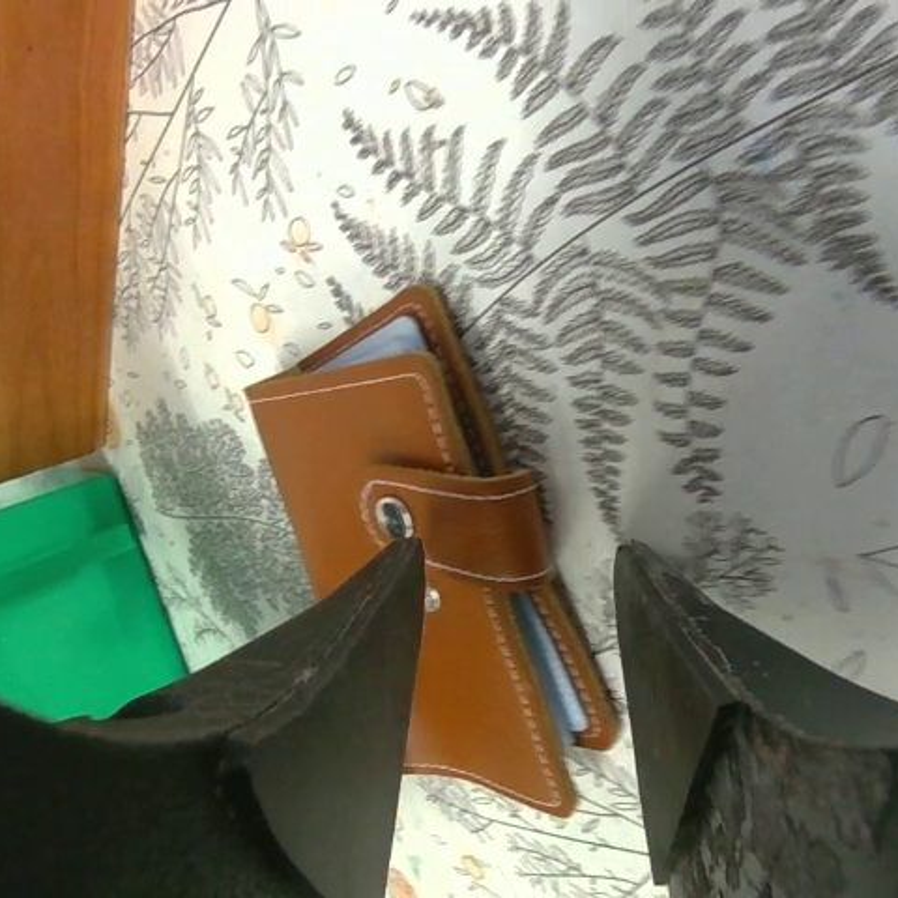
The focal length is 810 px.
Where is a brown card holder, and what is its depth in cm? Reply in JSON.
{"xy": [386, 463], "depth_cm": 16.8}
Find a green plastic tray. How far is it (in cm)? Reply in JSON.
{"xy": [6, 562], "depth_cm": 29.8}
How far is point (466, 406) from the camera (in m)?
0.162
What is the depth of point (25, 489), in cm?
33.0
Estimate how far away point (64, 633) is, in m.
0.315
